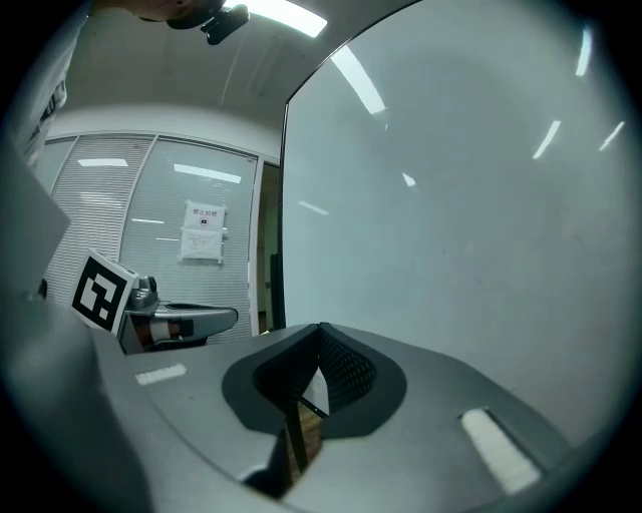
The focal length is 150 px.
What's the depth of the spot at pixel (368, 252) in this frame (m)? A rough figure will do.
Approximately 0.17m.
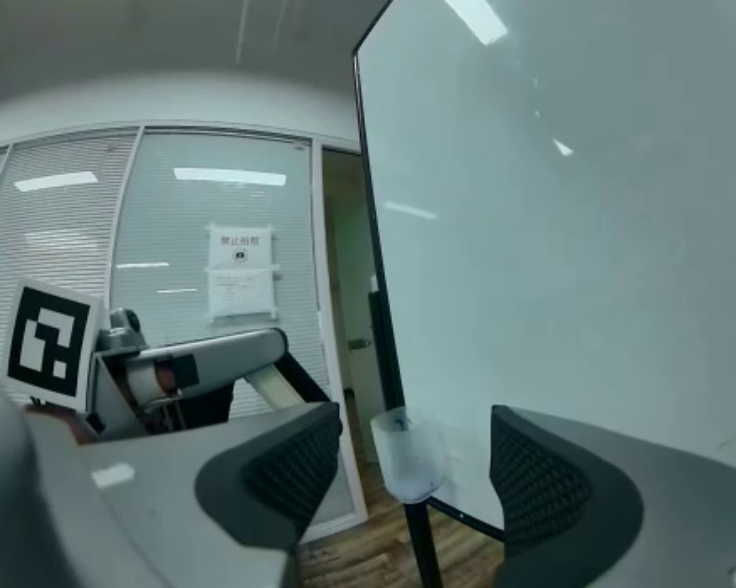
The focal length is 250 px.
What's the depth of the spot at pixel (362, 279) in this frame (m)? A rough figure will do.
Approximately 1.57m.
